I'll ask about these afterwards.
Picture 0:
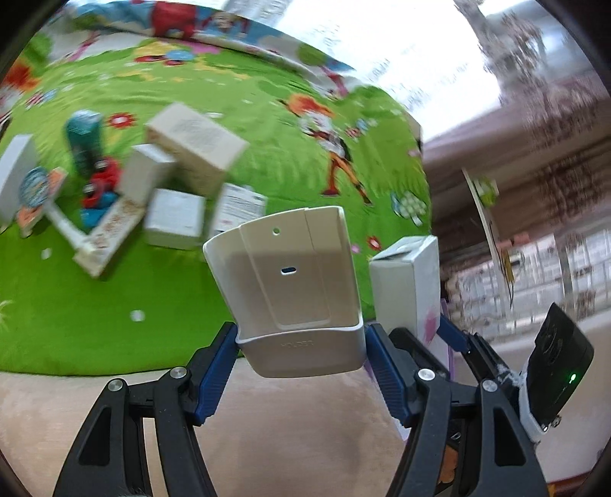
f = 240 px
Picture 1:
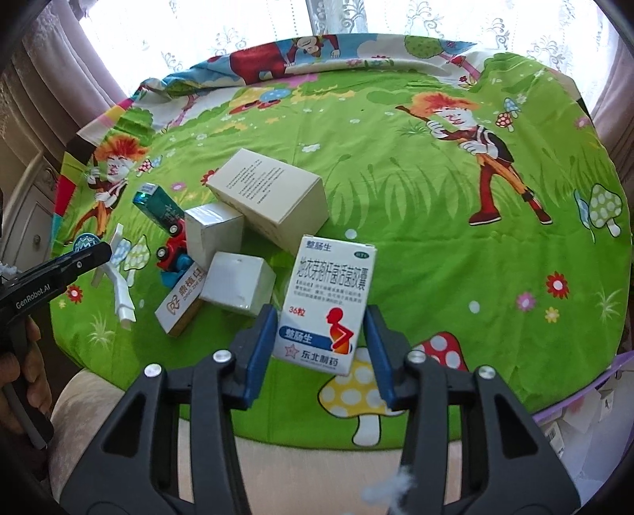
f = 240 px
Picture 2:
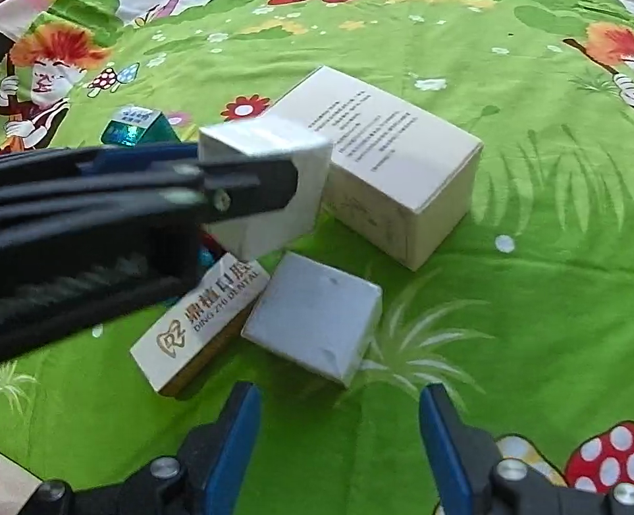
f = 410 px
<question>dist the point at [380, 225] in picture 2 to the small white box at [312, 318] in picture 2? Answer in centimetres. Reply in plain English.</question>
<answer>The straight-line distance between the point at [380, 225] in picture 2 and the small white box at [312, 318] in picture 2 is 5.1 centimetres.</answer>
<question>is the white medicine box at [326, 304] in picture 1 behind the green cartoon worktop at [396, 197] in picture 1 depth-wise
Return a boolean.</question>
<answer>false</answer>
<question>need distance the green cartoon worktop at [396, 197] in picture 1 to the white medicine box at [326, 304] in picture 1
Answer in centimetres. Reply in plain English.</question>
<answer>The green cartoon worktop at [396, 197] in picture 1 and the white medicine box at [326, 304] in picture 1 sit about 14.4 centimetres from each other.</answer>
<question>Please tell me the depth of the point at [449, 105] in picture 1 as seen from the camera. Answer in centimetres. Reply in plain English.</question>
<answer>The depth of the point at [449, 105] in picture 1 is 28.6 centimetres.</answer>
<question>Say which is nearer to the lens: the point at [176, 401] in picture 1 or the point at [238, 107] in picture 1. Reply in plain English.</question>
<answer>Of the point at [176, 401] in picture 1 and the point at [238, 107] in picture 1, the one in front from the camera's view is the point at [176, 401] in picture 1.</answer>
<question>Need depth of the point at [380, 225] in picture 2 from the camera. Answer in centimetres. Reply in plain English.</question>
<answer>The estimated depth of the point at [380, 225] in picture 2 from the camera is 17.6 centimetres.</answer>
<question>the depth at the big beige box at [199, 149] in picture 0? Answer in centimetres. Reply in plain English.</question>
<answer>The range from the camera to the big beige box at [199, 149] in picture 0 is 17.5 centimetres.</answer>
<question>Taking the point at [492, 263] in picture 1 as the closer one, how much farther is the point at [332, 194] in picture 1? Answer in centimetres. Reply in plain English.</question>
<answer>The front-to-back separation from the point at [492, 263] in picture 1 back to the point at [332, 194] in picture 1 is 5.7 centimetres.</answer>
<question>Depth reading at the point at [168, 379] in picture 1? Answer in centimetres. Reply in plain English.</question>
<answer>Relative to the camera, the point at [168, 379] in picture 1 sits at a depth of 6.5 centimetres.</answer>
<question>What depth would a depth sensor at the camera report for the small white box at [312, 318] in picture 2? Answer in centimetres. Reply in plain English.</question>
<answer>The camera is separated from the small white box at [312, 318] in picture 2 by 15.6 centimetres.</answer>
